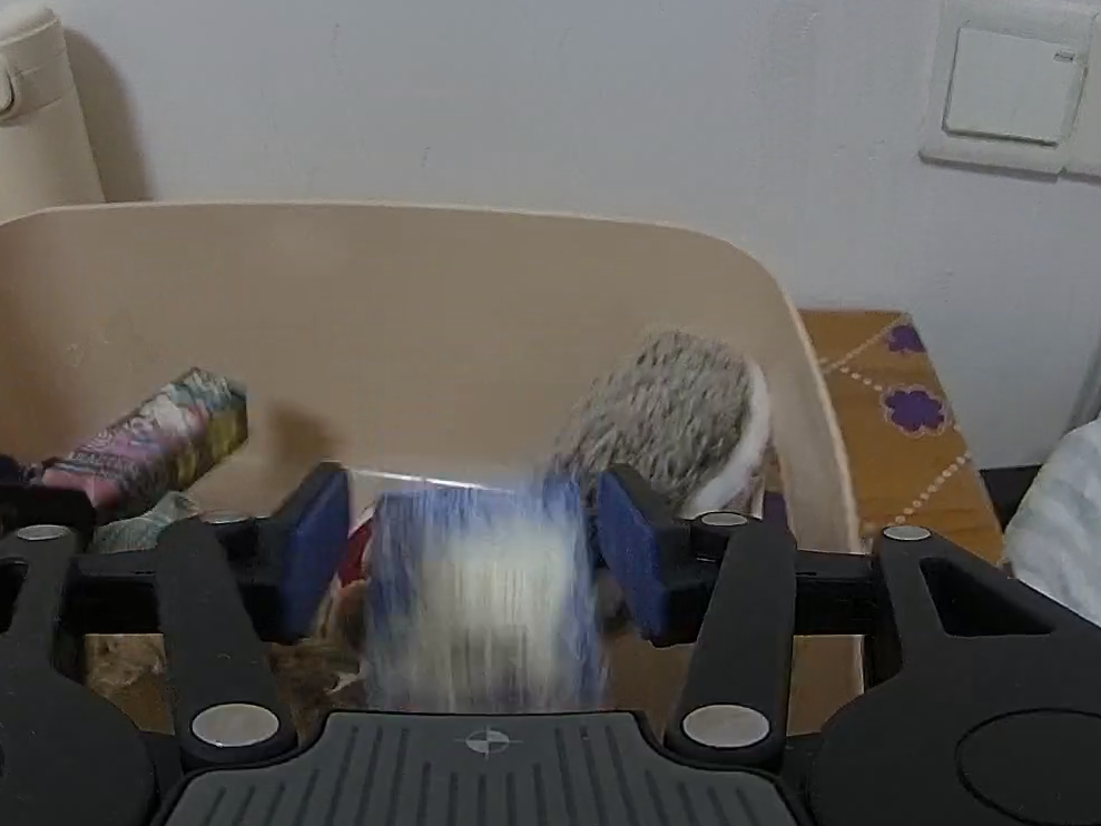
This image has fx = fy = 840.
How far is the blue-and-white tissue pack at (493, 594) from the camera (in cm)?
12.7
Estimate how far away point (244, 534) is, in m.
0.099
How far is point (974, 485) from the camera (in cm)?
30.3
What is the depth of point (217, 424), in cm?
24.3
